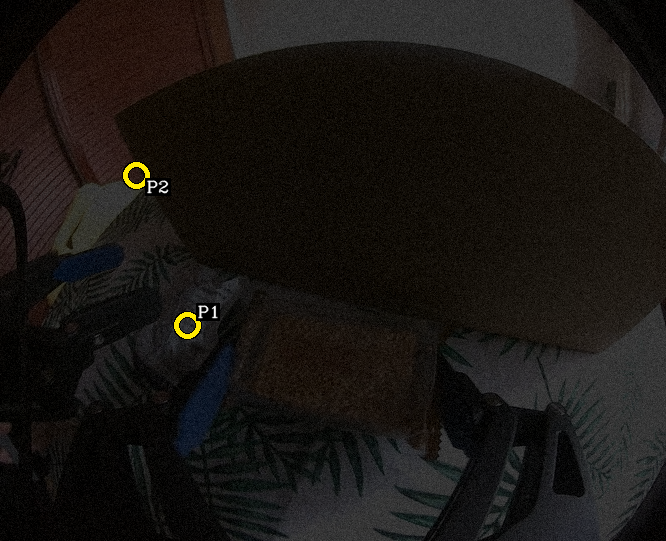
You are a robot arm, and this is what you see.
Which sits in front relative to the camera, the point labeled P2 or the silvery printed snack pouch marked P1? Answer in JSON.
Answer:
{"value": "silvery printed snack pouch marked P1"}
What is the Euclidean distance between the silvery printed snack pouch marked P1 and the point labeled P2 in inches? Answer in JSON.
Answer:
{"value_in": 32.3}
